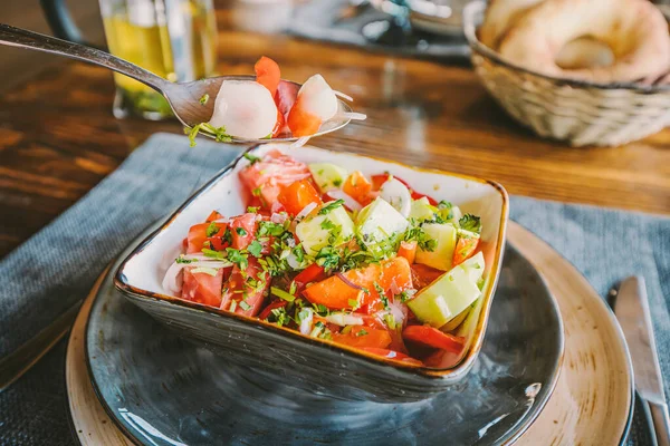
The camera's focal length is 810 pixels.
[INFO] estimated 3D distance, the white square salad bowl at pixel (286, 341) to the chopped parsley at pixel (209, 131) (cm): 10.8
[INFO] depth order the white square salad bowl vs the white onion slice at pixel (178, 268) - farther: white onion slice
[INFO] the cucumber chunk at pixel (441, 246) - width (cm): 1.8
